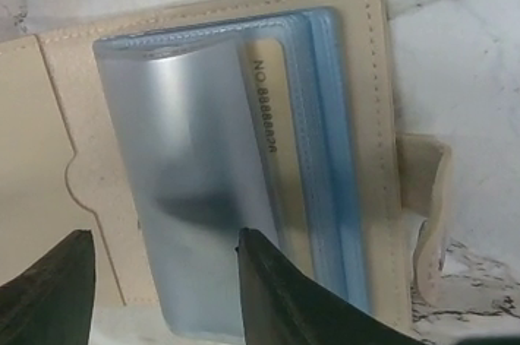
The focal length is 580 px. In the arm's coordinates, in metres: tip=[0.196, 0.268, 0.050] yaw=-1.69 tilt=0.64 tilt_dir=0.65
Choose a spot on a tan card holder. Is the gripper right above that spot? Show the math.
Tan card holder: at (0, 130)
Going straight down, the gripper lands at: (189, 218)
Error right in the image ≈ -0.072 m
Error up in the image ≈ 0.013 m
Image right, in the arm's axes = (cos(yaw), sin(yaw)) = (cos(-1.69), sin(-1.69)) = (-0.119, -0.993)
Image up, in the arm's axes = (-sin(yaw), cos(yaw)) = (0.993, -0.119)
Move = error right * image right + error up * image up = -0.072 * (-0.119, -0.993) + 0.013 * (0.993, -0.119) = (0.021, 0.070) m
New position = tip + move = (0.196, 0.268) + (0.021, 0.070) = (0.217, 0.338) m
Distance to move = sqrt(0.021^2 + 0.070^2) = 0.073 m
Lined up (within 0.02 m)? 0.073 >= 0.02, so no
